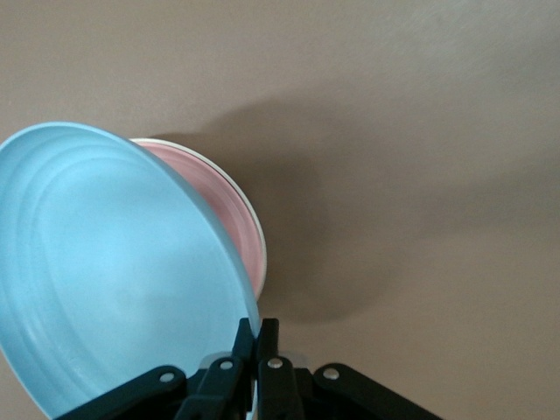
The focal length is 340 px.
[request] I need to know if the pink plate is closer than 500 millimetres to the camera. Write 1 for yes and 0 for no.
[reply] 1
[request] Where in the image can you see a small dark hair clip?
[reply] Not in frame
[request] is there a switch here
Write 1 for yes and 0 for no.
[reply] 0
